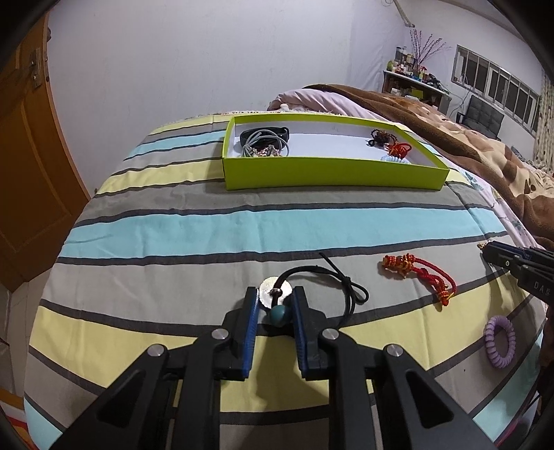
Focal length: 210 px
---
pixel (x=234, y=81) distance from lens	100 centimeters
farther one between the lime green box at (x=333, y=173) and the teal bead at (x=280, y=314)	the lime green box
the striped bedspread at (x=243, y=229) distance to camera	16 centimeters
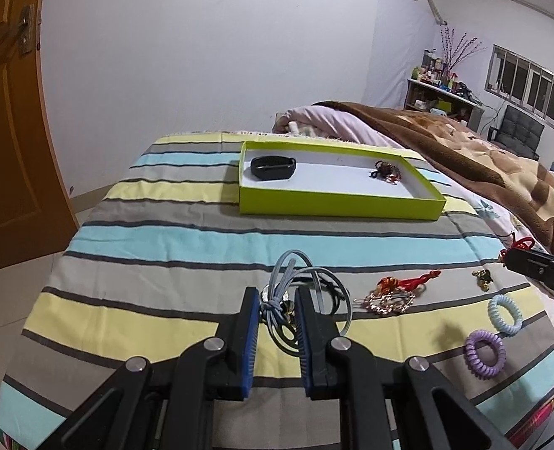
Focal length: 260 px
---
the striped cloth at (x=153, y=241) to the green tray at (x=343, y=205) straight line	21 centimeters
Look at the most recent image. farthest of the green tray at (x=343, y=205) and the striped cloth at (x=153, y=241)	the green tray
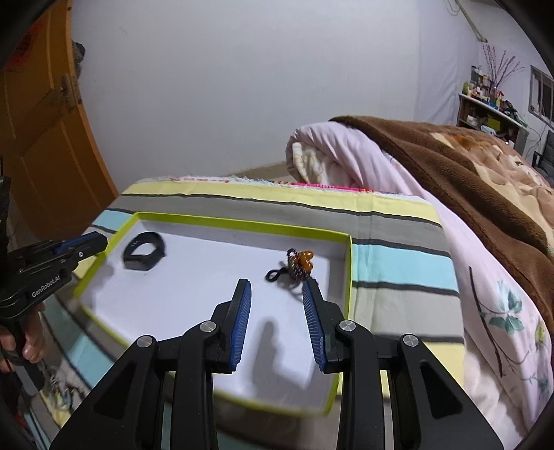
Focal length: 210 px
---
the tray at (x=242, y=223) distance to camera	21 centimeters
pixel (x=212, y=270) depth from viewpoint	21 centimeters
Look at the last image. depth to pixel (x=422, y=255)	19 centimeters
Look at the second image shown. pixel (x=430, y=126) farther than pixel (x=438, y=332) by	72 centimeters
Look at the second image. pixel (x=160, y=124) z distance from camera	112 centimeters
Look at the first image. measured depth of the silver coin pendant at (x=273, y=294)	13 centimeters
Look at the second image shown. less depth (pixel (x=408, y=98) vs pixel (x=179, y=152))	pixel (x=179, y=152)
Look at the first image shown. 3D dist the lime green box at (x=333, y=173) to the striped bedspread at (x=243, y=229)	10 centimeters
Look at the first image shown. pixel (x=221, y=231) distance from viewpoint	16 centimeters
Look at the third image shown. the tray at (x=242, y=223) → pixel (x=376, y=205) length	17 centimeters
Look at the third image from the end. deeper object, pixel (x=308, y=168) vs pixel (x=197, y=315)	pixel (x=308, y=168)
